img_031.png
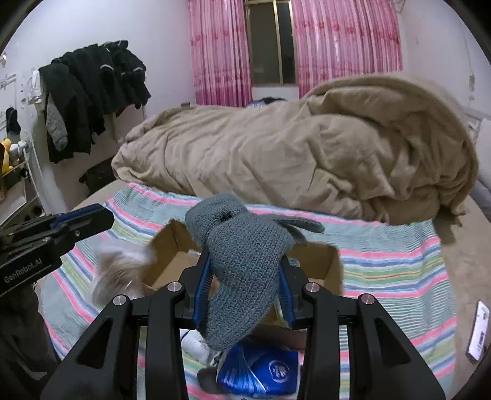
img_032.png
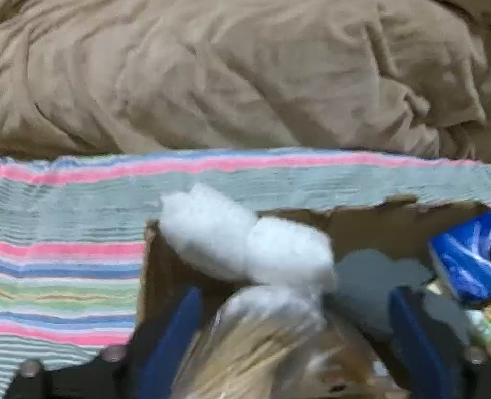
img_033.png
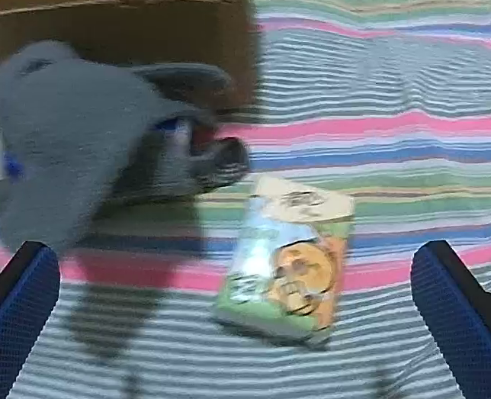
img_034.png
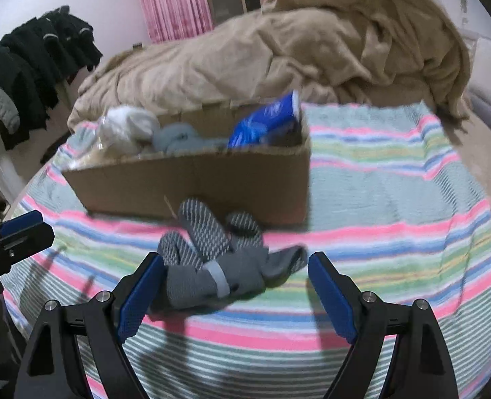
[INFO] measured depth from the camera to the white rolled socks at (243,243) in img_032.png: 0.14 metres
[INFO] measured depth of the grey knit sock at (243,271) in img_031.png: 0.09 metres
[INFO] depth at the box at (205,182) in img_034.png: 0.14 metres
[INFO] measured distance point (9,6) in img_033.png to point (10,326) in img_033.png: 0.30 metres
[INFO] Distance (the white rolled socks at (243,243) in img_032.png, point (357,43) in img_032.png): 0.27 metres
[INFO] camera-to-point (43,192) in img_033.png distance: 0.14 metres
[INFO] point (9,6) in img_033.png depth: 0.30 metres
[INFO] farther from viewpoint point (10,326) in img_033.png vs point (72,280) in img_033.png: point (72,280) in img_033.png
